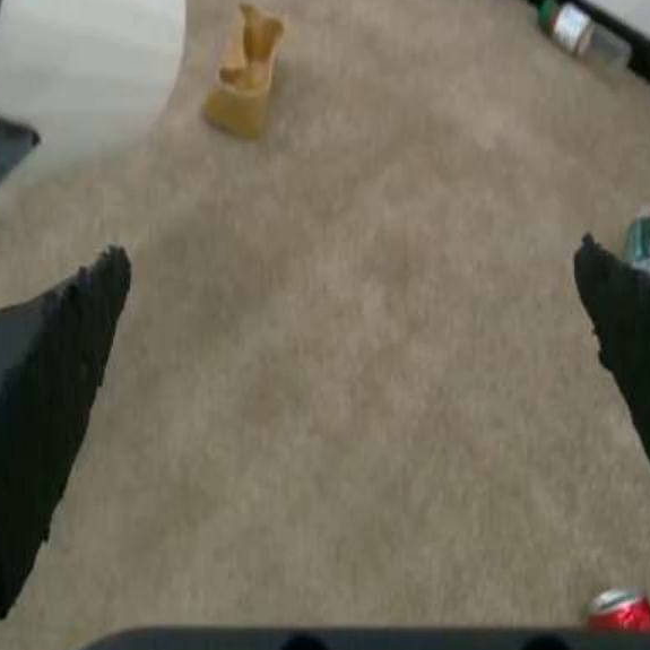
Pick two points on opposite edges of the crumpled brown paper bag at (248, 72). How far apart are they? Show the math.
True size ≈ 7.4 cm
Opposite edges: (221, 63), (272, 80)
Apparent size = √((272 − 221)² + (80 − 63)²) = 54 px
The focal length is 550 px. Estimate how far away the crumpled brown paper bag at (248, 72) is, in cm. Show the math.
Depth = focal length × true size / apparent size = 550 × 7.4 / 54 = 75.4 cm
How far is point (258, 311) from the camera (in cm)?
64.8
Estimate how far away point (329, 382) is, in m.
0.61
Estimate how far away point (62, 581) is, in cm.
48.1
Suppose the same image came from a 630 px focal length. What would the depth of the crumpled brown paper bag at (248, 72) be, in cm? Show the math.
Depth = focal length × true size / apparent size = 630 × 7.4 / 54 = 86.3 cm
